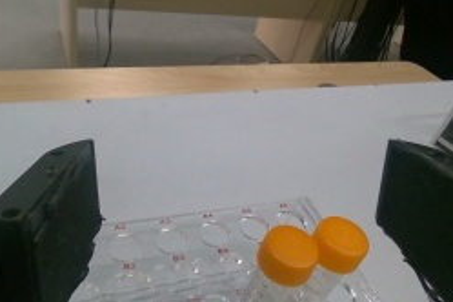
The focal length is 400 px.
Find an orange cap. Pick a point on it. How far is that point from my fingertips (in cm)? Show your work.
Where the fingertips would meet: pixel (233, 165), depth ≈ 11.2 cm
Orange cap: pixel (288, 253), depth ≈ 14.3 cm
Forward = object depth - fingertip depth = 14.3 - 11.2 = 3.1 cm
Right of the fingertips ≈ 2.3 cm
Down from the fingertips ≈ 3.2 cm
Total distance = √(forward² + right² + down²) = √(3.1² + 2.3² + 3.2²) = 5.0 cm
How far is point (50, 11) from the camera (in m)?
2.20
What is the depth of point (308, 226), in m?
0.23
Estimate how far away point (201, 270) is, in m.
0.19
